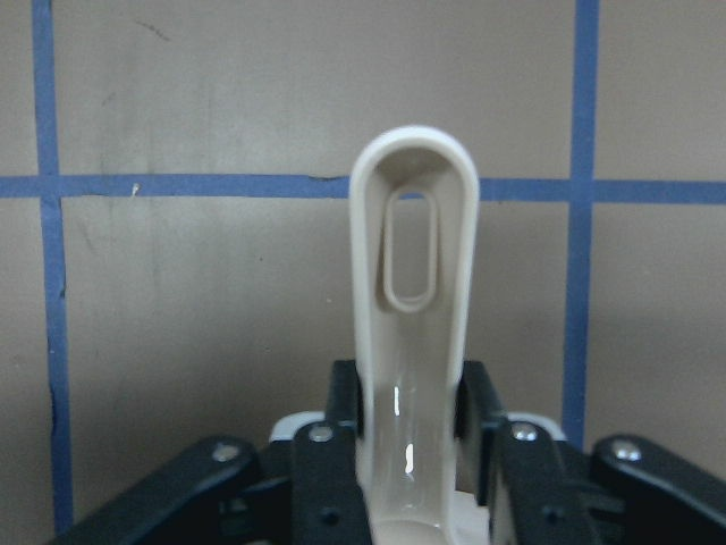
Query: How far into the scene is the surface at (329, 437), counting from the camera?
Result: It's roughly 4.2 in from the lens.
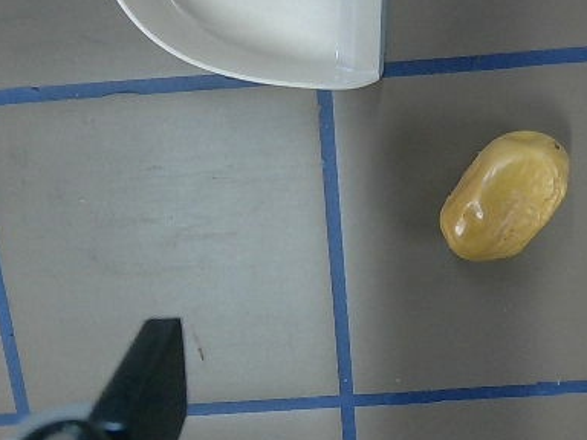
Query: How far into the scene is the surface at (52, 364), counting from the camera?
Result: It's roughly 21.7 in from the lens.
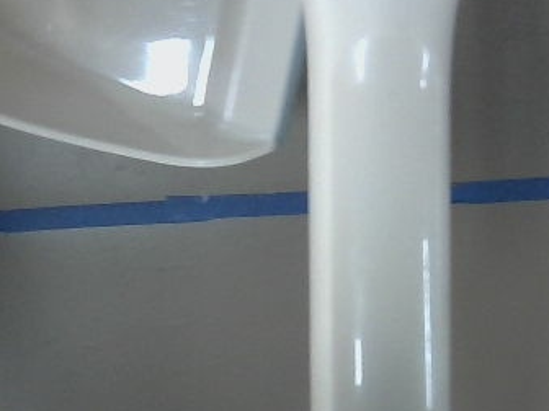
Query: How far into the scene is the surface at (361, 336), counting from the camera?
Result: It's roughly 4.9 in from the lens.
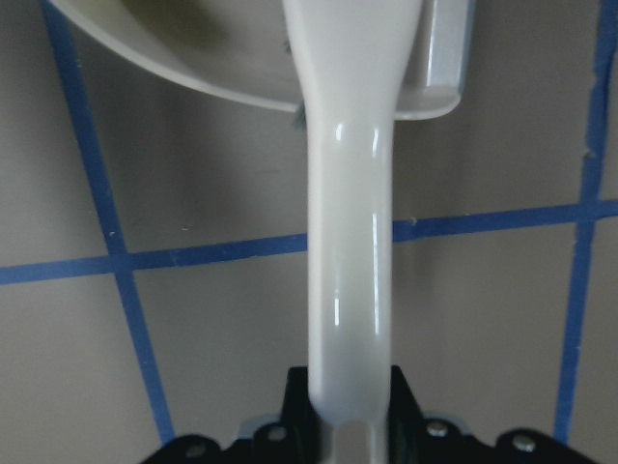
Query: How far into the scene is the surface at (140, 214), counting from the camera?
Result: It's roughly 8.8 in from the lens.
